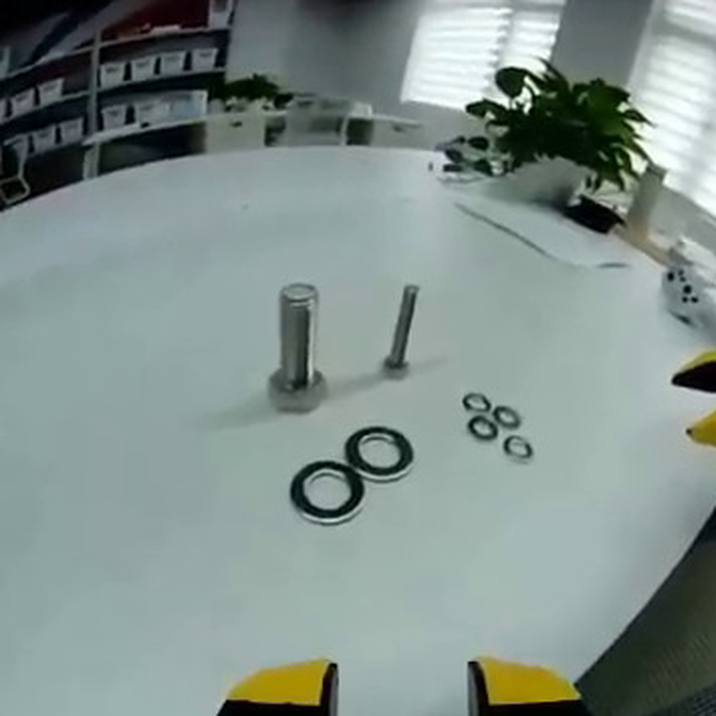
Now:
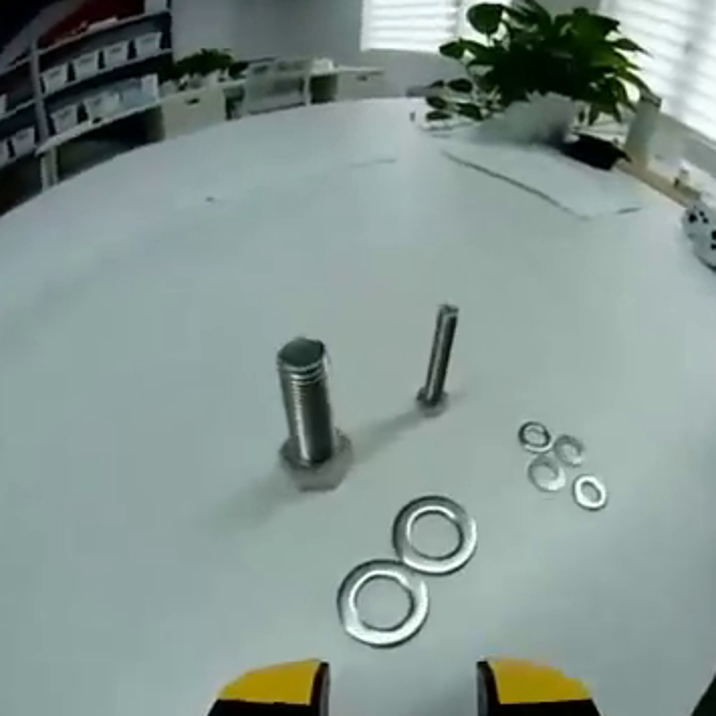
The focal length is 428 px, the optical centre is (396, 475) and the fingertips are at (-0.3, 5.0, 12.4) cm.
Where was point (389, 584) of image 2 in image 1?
[335, 481]
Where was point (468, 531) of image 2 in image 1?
[409, 456]
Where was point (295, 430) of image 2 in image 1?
[285, 356]
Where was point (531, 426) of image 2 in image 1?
[475, 396]
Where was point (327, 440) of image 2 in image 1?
[305, 369]
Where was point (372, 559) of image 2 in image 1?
[325, 461]
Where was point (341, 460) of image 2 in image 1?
[316, 392]
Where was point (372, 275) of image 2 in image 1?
[367, 281]
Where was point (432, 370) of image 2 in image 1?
[396, 338]
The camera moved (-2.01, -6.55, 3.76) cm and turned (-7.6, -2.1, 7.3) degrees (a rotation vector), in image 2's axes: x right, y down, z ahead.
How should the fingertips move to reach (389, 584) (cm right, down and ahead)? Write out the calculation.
Same point in image 1: (335, 481)
Lens distortion: small
Corrected for the turn = (335, 481) rotated by (7.6, 2.1, -7.3) degrees = (348, 431)
Shift in y = 431 − 584 = -153 px
Pixels from centre = 431 − 475 = -44 px
Depth = (focal length × move down − pixels from centre × move ahead) / shift = (428 × (-6.55) − (-44) × 3.76) / (-153) = (-2803.4 − (-165.44)) / (-153) = -2637.96 / (-153) = 17.2 cm
Right of the camera = (x − centre x) × depth / focal length = (389 − 396) × 17.2 / 428 = -0.3 cm
Down from the camera = (y − centre y) × depth / focal length = (584 − 475) × 17.2 / 428 = 4.4 cm
From the fingertips = (right, down, depth) − fingertips = (-0.3, 4.4, 17.2) − (-0.3, 5.0, 12.4) = (0.0, -0.6, 4.8) cm
Between the fingers? no
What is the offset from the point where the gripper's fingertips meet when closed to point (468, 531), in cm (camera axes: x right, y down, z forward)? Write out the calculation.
Same point in image 1: (409, 456)
Lens distortion: small
Corrected for the turn = (409, 456) rotated by (7.6, 2.1, -7.3) degrees = (419, 396)
Shift in y = 396 − 531 = -135 px
Pixels from centre = 396 − 475 = -79 px
Depth = (focal length × move down − pixels from centre × move ahead) / shift = (428 × (-6.55) − (-79) × 3.76) / (-135) = (-2803.4 − (-297.04)) / (-135) = -2506.36 / (-135) = 18.6 cm
Right of the camera = (x − centre x) × depth / focal length = (468 − 396) × 18.6 / 428 = 3.1 cm
Down from the camera = (y − centre y) × depth / focal length = (531 − 475) × 18.6 / 428 = 2.4 cm
From the fingertips = (right, down, depth) − fingertips = (3.1, 2.4, 18.6) − (-0.3, 5.0, 12.4) = (3.4, -2.6, 6.2) cm
Between the fingers? no
